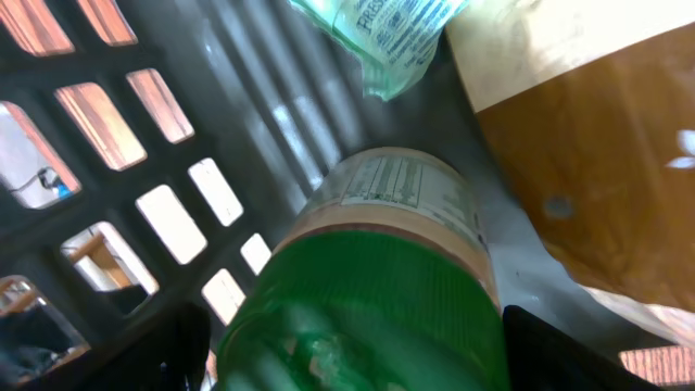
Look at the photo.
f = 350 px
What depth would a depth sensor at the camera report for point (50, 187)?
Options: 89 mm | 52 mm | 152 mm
89 mm
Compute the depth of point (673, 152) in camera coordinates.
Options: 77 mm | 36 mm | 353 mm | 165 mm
77 mm
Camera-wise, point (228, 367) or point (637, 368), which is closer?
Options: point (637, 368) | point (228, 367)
point (228, 367)
